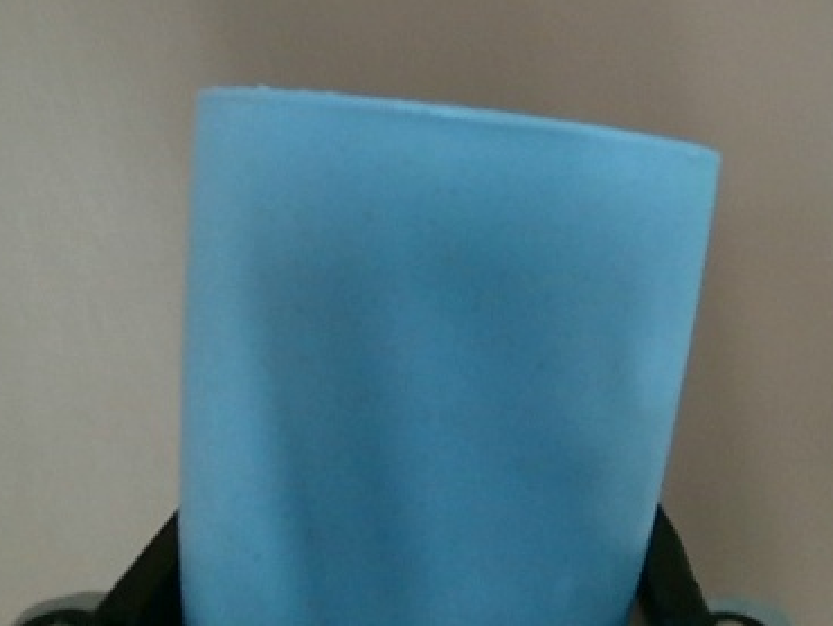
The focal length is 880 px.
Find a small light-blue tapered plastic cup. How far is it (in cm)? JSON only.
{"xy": [442, 296], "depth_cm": 10.3}
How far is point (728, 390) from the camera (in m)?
0.45
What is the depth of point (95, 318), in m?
0.37
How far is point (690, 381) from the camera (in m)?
0.44
